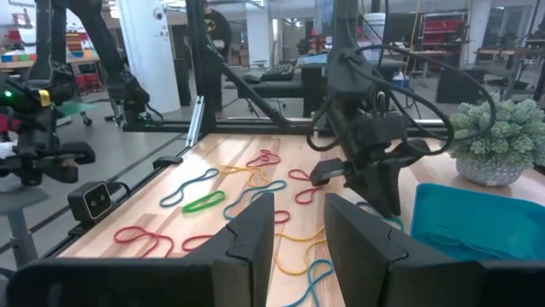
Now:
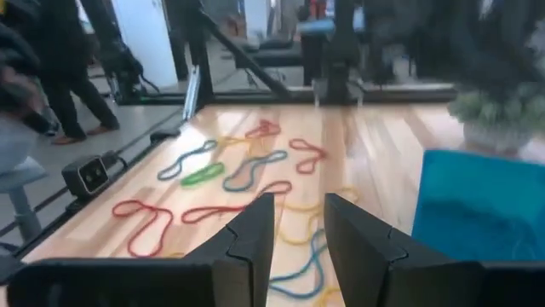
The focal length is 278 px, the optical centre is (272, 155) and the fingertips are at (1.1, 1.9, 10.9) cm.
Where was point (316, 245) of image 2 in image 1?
[312, 275]
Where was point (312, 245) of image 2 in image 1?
[309, 275]
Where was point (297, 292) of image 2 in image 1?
out of view
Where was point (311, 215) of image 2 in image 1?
[308, 245]
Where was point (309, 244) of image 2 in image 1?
[306, 274]
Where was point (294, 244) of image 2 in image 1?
[291, 274]
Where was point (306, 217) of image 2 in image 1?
[303, 247]
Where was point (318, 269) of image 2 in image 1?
[314, 300]
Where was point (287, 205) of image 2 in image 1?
[285, 235]
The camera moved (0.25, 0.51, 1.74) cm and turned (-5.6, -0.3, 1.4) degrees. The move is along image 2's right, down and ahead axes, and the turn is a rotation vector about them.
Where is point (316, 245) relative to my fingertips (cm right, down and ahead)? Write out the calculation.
Match in image 1: (312, 275)
Lens distortion: small
Without the rotation = (312, 275) rotated by (5.6, 0.3, -1.4) degrees = (315, 243)
Disparity in y = 243 − 245 = -2 px, too small to triangulate
Depth by eye ≈ 29.8 cm
Right of the camera = (x − centre x) × depth / focal length = (316 − 272) × 29.8 / 278 = 4.7 cm
Down from the camera = (y − centre y) × depth / focal length = (245 − 155) × 29.8 / 278 = 9.6 cm
From the fingertips = (right, down, depth) − fingertips = (4.7, 9.6, 29.8) − (1.1, 1.9, 10.9) = (3.6, 7.7, 18.9) cm
Is that point where the fingertips would close? no
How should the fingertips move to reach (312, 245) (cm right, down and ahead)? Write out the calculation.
Match in image 1: (309, 275)
Lens distortion: small
Without the rotation = (309, 275) rotated by (5.6, 0.3, -1.4) degrees = (312, 243)
Disparity in y = 243 − 245 = -2 px, too small to triangulate
Depth by eye ≈ 30.0 cm
Right of the camera = (x − centre x) × depth / focal length = (312 − 272) × 30.0 / 278 = 4.3 cm
Down from the camera = (y − centre y) × depth / focal length = (245 − 155) × 30.0 / 278 = 9.7 cm
From the fingertips = (right, down, depth) − fingertips = (4.3, 9.7, 30.0) − (1.1, 1.9, 10.9) = (3.2, 7.8, 19.1) cm
Is that point where the fingertips would close? no
